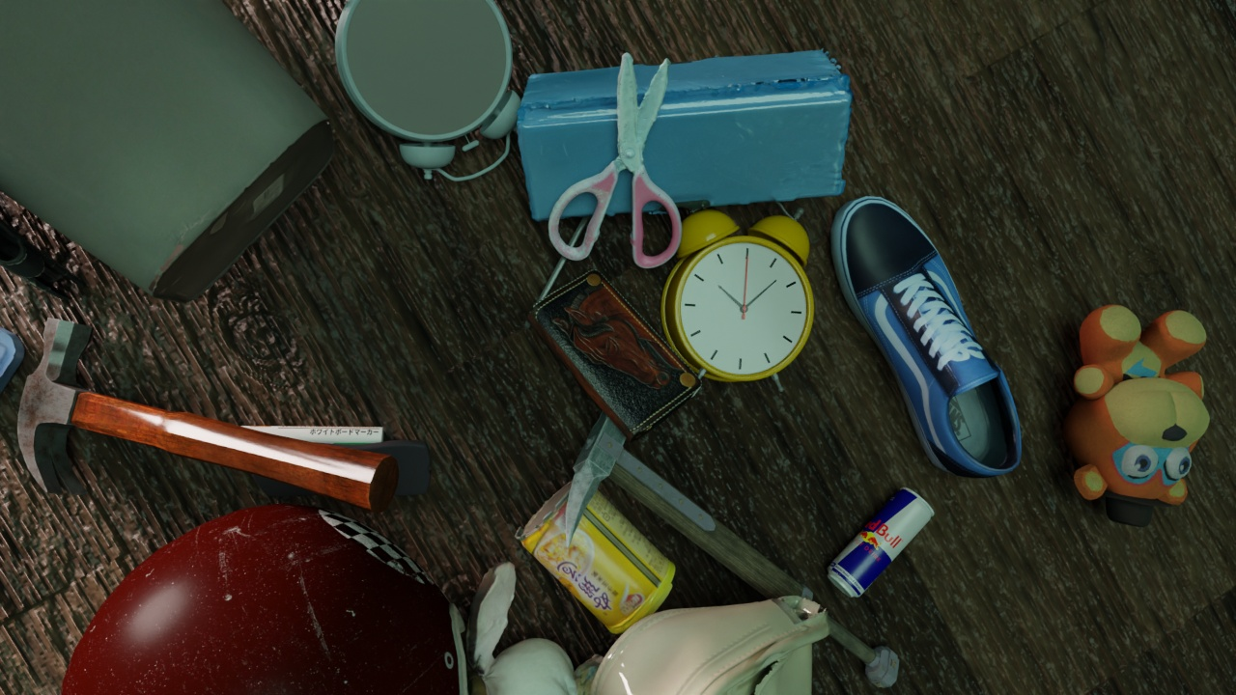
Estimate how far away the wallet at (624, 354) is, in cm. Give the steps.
Edge pixels: (556, 290), (667, 415)
Actual size across the line of sight ~ 12.3 cm
Size in the image = sqrt((667 - 556)**2 + (415 - 290)**2) = 167 px
Focal length ~ 890 px
Depth = focal length * actual size / size in the image = 890 * 12.3 / 167 = 65.6 cm
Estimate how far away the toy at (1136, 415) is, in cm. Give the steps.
Edge pixels: (1161, 314), (1143, 526)
Actual size across the line of sight ~ 17.2 cm
Size in the image = sqrt((1161 - 1143)**2 + (526 - 314)**2) = 213 px
Depth = focal length * actual size / size in the image = 890 * 17.2 / 213 = 71.9 cm
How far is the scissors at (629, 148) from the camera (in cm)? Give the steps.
Edge pixels: (664, 59), (639, 268)
Actual size across the line of sight ~ 14.5 cm
Size in the image = sqrt((664 - 639)**2 + (268 - 59)**2) = 210 px
Depth = focal length * actual size / size in the image = 890 * 14.5 / 210 = 61.5 cm
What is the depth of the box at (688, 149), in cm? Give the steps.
Edge pixels: (517, 147), (850, 119)
Actual size across the line of sight ~ 24.8 cm
Size in the image = sqrt((850 - 517)**2 + (147 - 119)**2) = 334 px
Depth = focal length * actual size / size in the image = 890 * 24.8 / 334 = 66.1 cm
